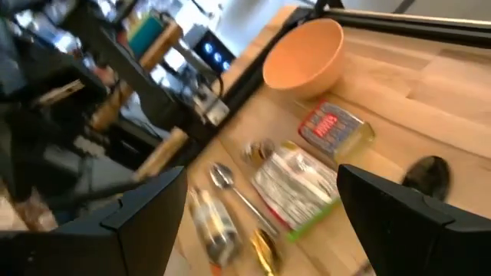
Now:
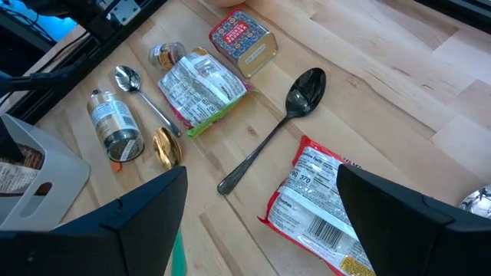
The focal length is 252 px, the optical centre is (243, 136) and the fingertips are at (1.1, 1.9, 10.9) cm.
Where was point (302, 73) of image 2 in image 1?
[415, 162]
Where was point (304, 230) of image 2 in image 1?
out of view
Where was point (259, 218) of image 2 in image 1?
out of view
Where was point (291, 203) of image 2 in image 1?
out of view
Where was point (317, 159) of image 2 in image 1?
out of view
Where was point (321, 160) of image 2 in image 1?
out of view
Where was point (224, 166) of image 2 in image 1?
[332, 275]
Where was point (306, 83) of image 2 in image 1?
[426, 177]
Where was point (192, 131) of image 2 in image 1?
[292, 235]
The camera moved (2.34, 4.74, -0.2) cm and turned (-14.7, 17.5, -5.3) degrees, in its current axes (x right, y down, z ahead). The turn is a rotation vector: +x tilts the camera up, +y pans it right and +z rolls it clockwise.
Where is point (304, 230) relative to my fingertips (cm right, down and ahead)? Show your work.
Match in image 1: out of view, so can't triangulate
Estimated depth ≈ 25.1 cm
Right of the camera = (x - centre x) * depth / focal length = (304 - 243) * 25.1 / 252 = 6.1 cm
Down from the camera = (y - centre y) * depth / focal length = (230 - 136) * 25.1 / 252 = 9.4 cm
From the fingertips = (right, down, depth) - fingertips = (6.1, 9.4, 25.1) - (1.1, 1.9, 10.9) = (5.0, 7.5, 14.2) cm
Would closing now pinch that exact spot? no
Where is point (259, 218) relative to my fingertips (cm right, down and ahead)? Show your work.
Match in image 1: out of view, so can't triangulate
Estimated depth ≈ 28.0 cm
Right of the camera = (x - centre x) * depth / focal length = (259 - 243) * 28.0 / 252 = 1.8 cm
Down from the camera = (y - centre y) * depth / focal length = (218 - 136) * 28.0 / 252 = 9.1 cm
From the fingertips = (right, down, depth) - fingertips = (1.8, 9.1, 28.0) - (1.1, 1.9, 10.9) = (0.7, 7.2, 17.1) cm
Would closing now pinch that exact spot? no
